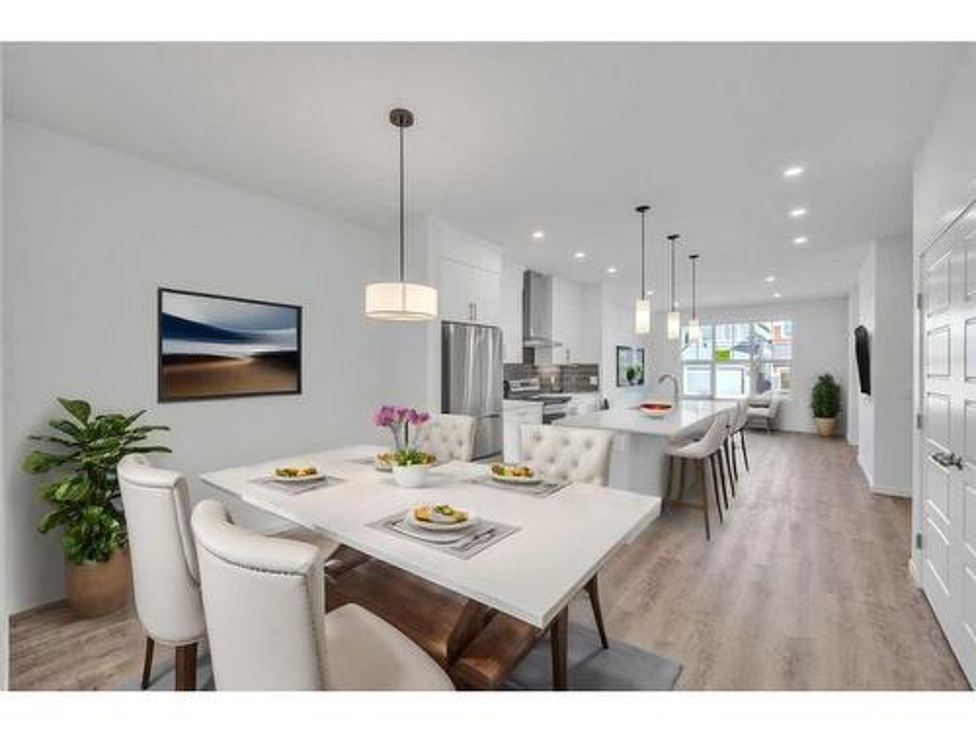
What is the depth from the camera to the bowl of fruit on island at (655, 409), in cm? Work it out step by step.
Opposite edges: (638, 407), (672, 407)
True span across the view ≈ 32.3 cm
Apparent span = 672 − 638 = 34 px
Focal length ≈ 450 px
Depth = focal length × true span ÷ apparent span = 450 × 32.3 ÷ 34 = 427.5 cm
